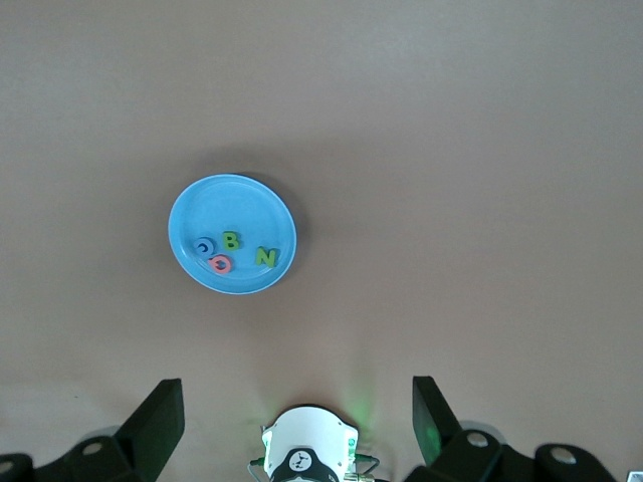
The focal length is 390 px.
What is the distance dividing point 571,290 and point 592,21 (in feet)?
1.280

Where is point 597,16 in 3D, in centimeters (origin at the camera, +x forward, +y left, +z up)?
(48.7, -34.5, 28.6)

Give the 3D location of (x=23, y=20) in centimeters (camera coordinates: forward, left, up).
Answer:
(52.3, 40.6, 30.1)

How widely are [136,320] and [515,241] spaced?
0.658m

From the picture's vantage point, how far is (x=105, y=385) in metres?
0.755

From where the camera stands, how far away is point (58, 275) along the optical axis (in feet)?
2.192

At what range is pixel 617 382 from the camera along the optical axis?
2.260 feet

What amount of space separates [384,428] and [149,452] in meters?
0.724

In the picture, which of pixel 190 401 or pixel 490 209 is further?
pixel 190 401

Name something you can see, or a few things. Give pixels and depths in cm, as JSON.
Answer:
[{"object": "blue plate", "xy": [225, 205], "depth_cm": 60.1}]

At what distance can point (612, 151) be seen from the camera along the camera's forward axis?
54.5 centimetres

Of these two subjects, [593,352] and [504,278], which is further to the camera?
[593,352]

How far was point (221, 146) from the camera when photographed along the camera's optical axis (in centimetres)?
57.2

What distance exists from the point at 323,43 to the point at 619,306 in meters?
0.625

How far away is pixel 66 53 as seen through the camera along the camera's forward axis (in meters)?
0.536

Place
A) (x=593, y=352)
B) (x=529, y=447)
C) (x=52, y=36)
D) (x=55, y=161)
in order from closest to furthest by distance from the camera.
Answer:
(x=52, y=36), (x=55, y=161), (x=593, y=352), (x=529, y=447)

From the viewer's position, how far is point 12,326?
714mm

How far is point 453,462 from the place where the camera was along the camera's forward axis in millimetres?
94
